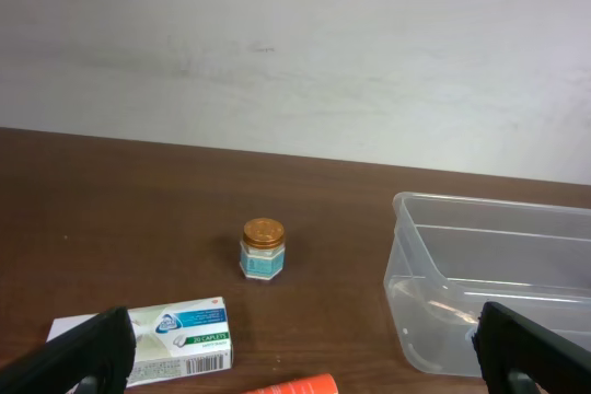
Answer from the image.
If the jar slid straight toward the gripper, which way would it move across this image, left or right? Return JSON.
Answer:
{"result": "right"}
Is the box at (182, 328)'s pixel x-coordinate less than half the image width? Return JSON.
Answer:
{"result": "yes"}
